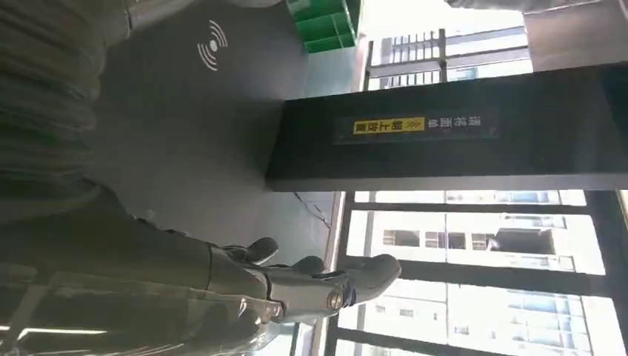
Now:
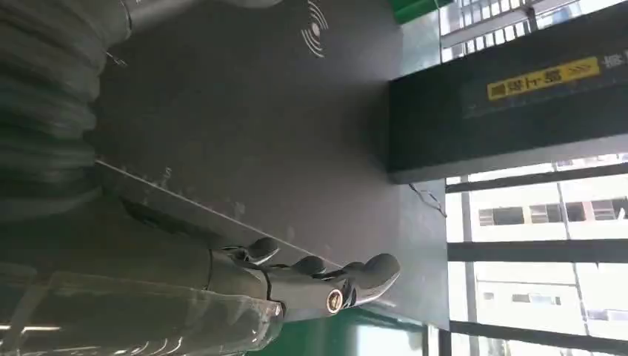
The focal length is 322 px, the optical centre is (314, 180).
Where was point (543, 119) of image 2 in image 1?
[384, 156]
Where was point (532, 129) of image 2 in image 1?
[375, 162]
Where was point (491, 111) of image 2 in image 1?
[352, 143]
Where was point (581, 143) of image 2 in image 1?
[403, 179]
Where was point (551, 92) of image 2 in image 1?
[394, 137]
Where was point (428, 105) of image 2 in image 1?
[310, 128]
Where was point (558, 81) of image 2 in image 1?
[399, 130]
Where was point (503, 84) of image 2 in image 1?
[365, 123]
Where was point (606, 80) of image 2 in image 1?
[427, 136]
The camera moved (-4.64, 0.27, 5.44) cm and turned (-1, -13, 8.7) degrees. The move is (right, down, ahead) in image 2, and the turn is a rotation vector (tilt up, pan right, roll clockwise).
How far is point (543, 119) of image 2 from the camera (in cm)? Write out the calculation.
In image 1: (384, 156)
Lens distortion: small
Corrected for the turn = (384, 156) rotated by (1, 13, -8.7) degrees = (460, 131)
Disparity in x = 460 - 543 = -83 px
Pixels from centre = 460 - 314 = 146 px
Depth = (focal length * move right - pixels from centre * move ahead) / disparity = (322 * (-4.64) - 146 * 5.44) / (-83) = (-1494.08 - 794.24) / (-83) = -2288.32 / (-83) = 27.6 cm
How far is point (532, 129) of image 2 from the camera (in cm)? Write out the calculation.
In image 1: (375, 162)
Lens distortion: small
Corrected for the turn = (375, 162) rotated by (1, 13, -8.7) degrees = (451, 139)
Disparity in x = 451 - 532 = -81 px
Pixels from centre = 451 - 314 = 137 px
Depth = (focal length * move right - pixels from centre * move ahead) / disparity = (322 * (-4.64) - 137 * 5.44) / (-81) = (-1494.08 - 745.28) / (-81) = -2239.36 / (-81) = 27.6 cm
